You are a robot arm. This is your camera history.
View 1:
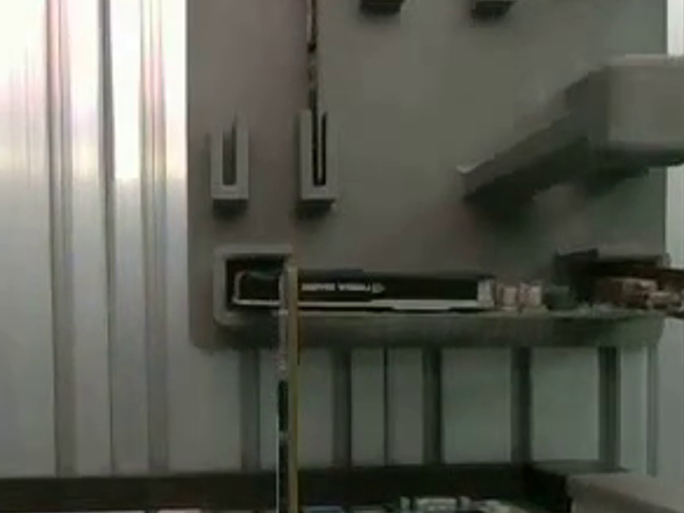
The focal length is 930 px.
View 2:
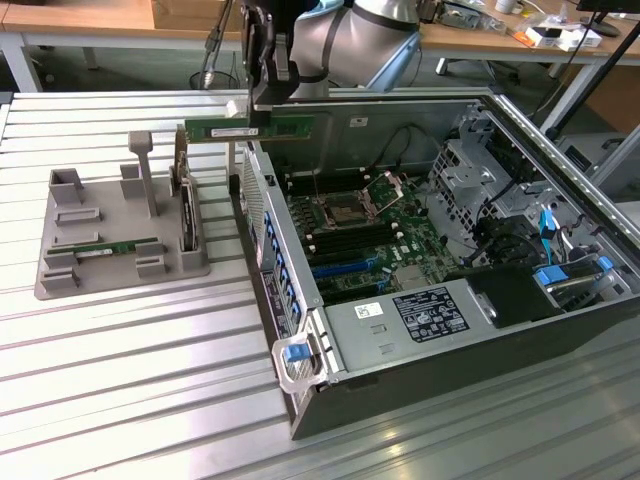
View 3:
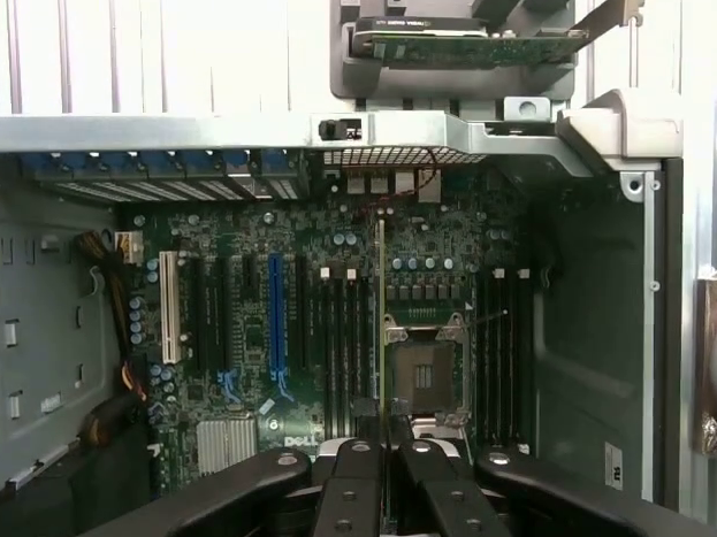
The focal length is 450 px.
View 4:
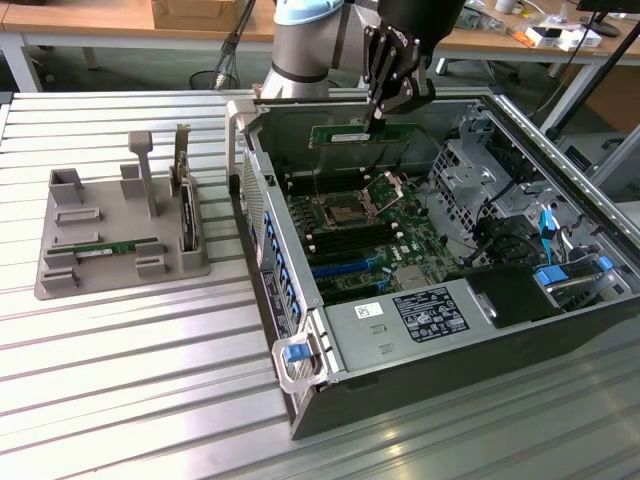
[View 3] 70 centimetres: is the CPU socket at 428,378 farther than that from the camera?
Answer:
No
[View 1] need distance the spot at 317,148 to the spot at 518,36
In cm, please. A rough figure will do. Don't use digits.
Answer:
Eleven centimetres
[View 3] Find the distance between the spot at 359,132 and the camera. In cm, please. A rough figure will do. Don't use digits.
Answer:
Twenty-one centimetres
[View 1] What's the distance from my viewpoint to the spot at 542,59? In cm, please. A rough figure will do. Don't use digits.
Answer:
Forty-two centimetres
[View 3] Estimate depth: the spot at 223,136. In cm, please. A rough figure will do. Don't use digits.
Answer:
Twenty-one centimetres
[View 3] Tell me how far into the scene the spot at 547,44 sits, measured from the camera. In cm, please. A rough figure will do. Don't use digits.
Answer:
Thirty-one centimetres
